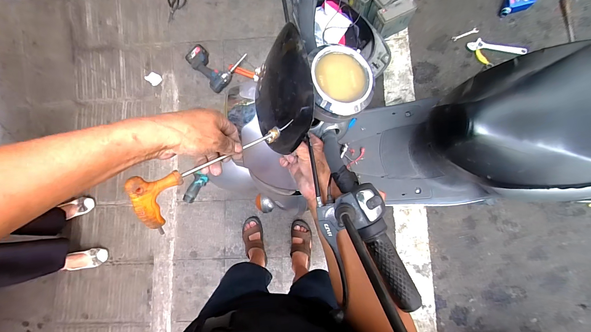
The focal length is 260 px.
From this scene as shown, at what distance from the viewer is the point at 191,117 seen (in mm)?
297

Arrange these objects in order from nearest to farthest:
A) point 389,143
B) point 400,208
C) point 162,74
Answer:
1. point 389,143
2. point 400,208
3. point 162,74

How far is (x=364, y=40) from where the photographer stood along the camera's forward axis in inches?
53.10

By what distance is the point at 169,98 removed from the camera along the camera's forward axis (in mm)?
1454

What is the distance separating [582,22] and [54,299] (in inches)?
119.35

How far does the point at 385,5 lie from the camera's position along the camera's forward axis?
49.66 inches

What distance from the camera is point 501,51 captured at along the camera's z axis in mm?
1316

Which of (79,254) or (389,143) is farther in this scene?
(79,254)

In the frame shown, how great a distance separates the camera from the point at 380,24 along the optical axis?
4.218 ft

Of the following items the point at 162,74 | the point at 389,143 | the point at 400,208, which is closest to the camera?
the point at 389,143

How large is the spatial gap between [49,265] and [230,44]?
1393 mm

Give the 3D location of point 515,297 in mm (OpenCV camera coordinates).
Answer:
(1028, 617, 1210)

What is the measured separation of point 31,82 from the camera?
145.8 cm

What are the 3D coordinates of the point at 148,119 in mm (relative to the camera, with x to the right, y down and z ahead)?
(-151, -48, 266)

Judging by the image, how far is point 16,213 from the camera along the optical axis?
7.88 inches

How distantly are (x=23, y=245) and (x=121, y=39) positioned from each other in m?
1.122

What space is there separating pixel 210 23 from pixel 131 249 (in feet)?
4.203

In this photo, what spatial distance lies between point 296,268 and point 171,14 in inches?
59.19

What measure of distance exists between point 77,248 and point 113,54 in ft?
3.536

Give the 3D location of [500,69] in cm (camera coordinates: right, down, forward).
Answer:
(53.5, -25.3, 67.6)

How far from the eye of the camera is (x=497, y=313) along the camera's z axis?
120.8 cm

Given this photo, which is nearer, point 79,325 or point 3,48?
point 79,325

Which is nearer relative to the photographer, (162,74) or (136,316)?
(136,316)
